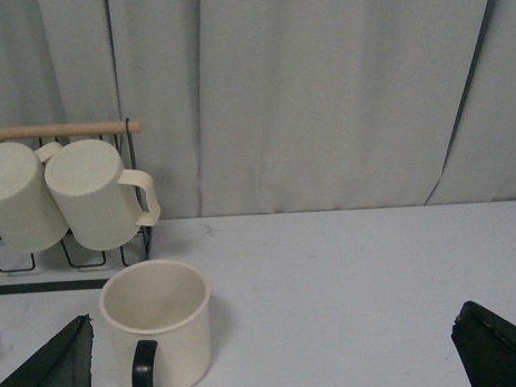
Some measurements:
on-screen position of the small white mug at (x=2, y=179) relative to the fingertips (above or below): above
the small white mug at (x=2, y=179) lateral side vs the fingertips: left
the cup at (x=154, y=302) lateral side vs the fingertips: left
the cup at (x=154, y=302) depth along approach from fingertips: 26 centimetres
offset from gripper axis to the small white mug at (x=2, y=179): left: 21 centimetres, then down: 10 centimetres
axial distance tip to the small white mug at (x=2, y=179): 29 centimetres
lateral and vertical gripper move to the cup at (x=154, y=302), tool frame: left: 7 centimetres, then down: 22 centimetres
